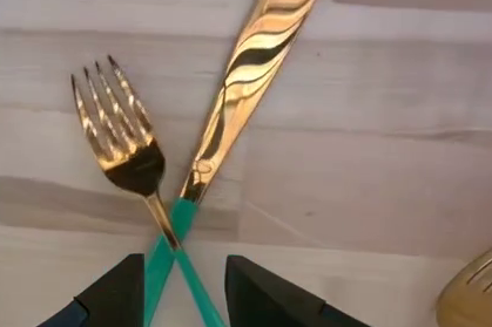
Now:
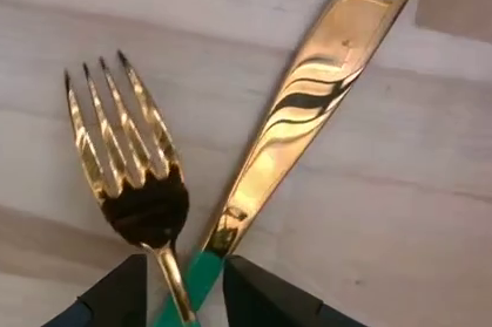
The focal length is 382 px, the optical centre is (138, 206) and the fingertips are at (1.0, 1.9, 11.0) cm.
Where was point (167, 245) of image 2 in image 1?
[154, 193]
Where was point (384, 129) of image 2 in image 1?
[318, 88]
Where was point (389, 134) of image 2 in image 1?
[322, 91]
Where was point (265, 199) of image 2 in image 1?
[225, 154]
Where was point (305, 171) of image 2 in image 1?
[256, 128]
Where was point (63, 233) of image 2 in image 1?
[80, 196]
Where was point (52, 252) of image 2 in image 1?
[73, 211]
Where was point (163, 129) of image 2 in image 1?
[143, 112]
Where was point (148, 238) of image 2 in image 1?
[139, 187]
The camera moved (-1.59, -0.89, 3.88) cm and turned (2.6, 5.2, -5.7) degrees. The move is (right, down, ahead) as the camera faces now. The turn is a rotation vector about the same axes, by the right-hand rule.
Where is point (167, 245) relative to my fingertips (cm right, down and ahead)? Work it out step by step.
Match in image 1: (154, 193)
Lens distortion: small
With the camera's turn undone = (154, 193) rotated by (-2.6, -5.2, 5.7) degrees = (120, 210)
Shift in x = 120 - 167 = -47 px
Pixels from centre = 120 - 138 = -18 px
Depth = (focal length * move right - pixels from centre * move ahead) / shift = (382 * (-1.59) - (-18) * 3.88) / (-47) = (-607.38 - (-69.84)) / (-47) = -537.54 / (-47) = 11.4 cm
Right of the camera = (x - centre x) * depth / focal length = (167 - 138) * 11.4 / 382 = 0.9 cm
Down from the camera = (y - centre y) * depth / focal length = (245 - 206) * 11.4 / 382 = 1.2 cm
From the fingertips = (right, down, depth) - fingertips = (0.9, 1.2, 11.4) - (1.0, 1.9, 11.0) = (-0.1, -0.7, 0.4) cm
If I closed now, would that point be between the fingertips? maybe
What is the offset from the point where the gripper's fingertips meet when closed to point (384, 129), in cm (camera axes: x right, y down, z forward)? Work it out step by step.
Match in image 1: (318, 88)
Lens distortion: small
With the camera's turn undone = (318, 88) rotated by (-2.6, -5.2, 5.7) degrees = (285, 127)
Shift in x = 285 - 384 = -99 px
Pixels from centre = 285 - 138 = 147 px
Depth = (focal length * move right - pixels from centre * move ahead) / shift = (382 * (-1.59) - 147 * 3.88) / (-99) = (-607.38 - 570.36) / (-99) = -1177.74 / (-99) = 11.9 cm
Right of the camera = (x - centre x) * depth / focal length = (384 - 138) * 11.9 / 382 = 7.7 cm
Down from the camera = (y - centre y) * depth / focal length = (129 - 206) * 11.9 / 382 = -2.4 cm
From the fingertips = (right, down, depth) - fingertips = (7.7, -2.4, 11.9) - (1.0, 1.9, 11.0) = (6.7, -4.3, 0.9) cm
If I closed now, would that point be between the fingertips? no
